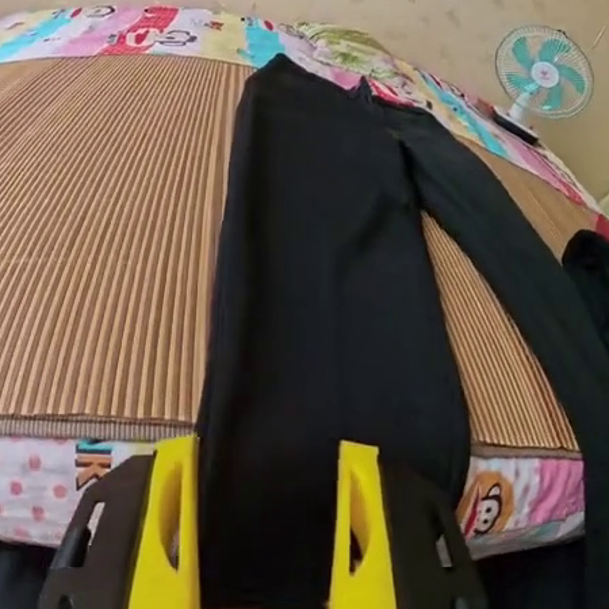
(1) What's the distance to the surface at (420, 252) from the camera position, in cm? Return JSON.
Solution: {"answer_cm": 41.5}
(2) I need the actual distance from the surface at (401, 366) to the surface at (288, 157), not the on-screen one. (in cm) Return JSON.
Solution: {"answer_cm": 29.4}
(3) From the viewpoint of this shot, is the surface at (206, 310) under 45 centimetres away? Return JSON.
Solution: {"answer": true}
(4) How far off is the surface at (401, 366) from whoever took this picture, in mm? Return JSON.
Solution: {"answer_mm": 300}
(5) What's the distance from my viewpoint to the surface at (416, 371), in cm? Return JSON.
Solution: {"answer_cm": 30.0}
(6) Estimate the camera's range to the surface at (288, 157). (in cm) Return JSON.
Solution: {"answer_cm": 46.6}
